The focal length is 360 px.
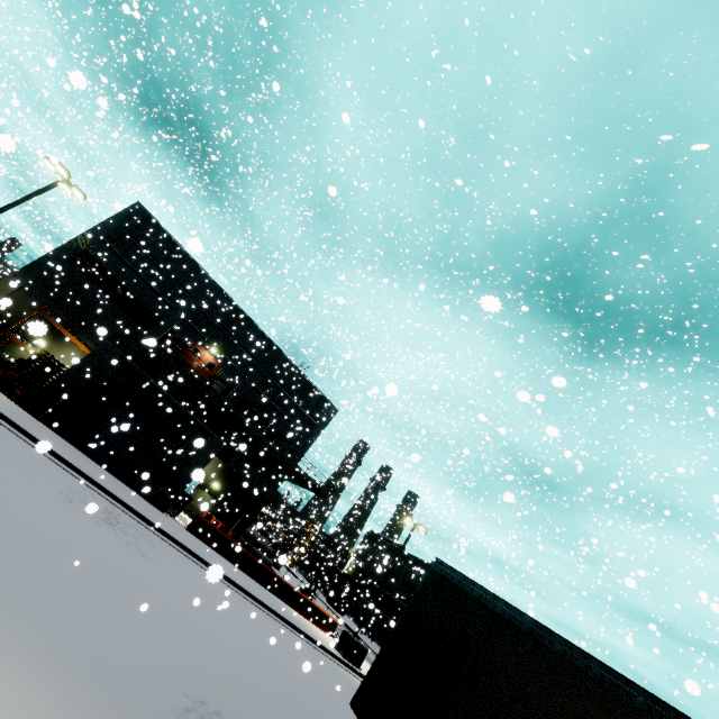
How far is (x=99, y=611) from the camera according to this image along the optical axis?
724 centimetres

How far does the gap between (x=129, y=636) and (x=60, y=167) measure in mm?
22640

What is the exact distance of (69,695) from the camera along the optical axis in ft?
16.0

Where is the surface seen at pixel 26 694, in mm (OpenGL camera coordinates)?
(-4090, -4117, -4414)

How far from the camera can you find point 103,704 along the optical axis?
5176 millimetres

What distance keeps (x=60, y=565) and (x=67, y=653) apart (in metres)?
2.91

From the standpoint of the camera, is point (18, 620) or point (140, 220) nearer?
point (18, 620)

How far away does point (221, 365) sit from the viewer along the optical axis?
31.0 m

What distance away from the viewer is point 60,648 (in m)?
5.53

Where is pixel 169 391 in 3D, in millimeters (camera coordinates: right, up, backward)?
(-15154, -2548, -28609)

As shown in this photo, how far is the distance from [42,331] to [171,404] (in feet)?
70.0

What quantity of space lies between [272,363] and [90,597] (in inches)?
1033

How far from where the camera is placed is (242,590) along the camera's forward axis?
1814cm

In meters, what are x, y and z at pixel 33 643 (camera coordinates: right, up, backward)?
(-4.76, -4.14, -5.25)

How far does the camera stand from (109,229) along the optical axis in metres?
27.6

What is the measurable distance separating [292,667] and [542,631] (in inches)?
480

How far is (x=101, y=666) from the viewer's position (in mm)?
5852

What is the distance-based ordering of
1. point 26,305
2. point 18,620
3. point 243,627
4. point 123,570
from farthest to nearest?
1. point 26,305
2. point 243,627
3. point 123,570
4. point 18,620

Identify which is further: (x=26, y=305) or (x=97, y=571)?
(x=26, y=305)

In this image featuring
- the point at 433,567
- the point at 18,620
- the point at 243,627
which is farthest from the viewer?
the point at 243,627

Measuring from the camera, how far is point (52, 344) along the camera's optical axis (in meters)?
25.1

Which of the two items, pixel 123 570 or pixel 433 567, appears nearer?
pixel 433 567

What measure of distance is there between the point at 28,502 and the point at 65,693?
259 inches
